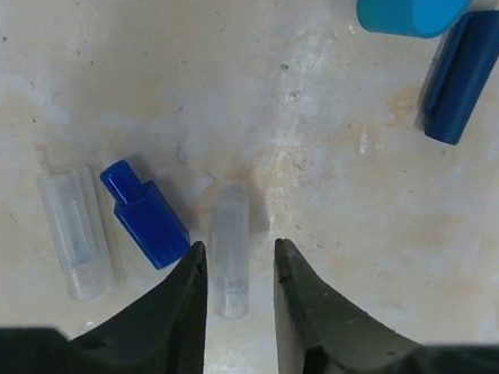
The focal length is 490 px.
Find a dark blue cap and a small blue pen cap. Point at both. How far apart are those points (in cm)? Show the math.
Dark blue cap: at (482, 29), depth ≈ 14.0 cm
Small blue pen cap: at (146, 217), depth ≈ 14.1 cm
Difference across the image ≈ 11.1 cm
Depth difference = 14.1 - 14.0 = 0.1 cm
Total distance = sqrt(difference across the image^2 + depth difference^2) = sqrt(11.1^2 + 0.1^2) = 11.1 cm
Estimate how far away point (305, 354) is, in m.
0.085
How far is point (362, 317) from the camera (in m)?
0.089
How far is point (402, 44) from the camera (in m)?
0.147
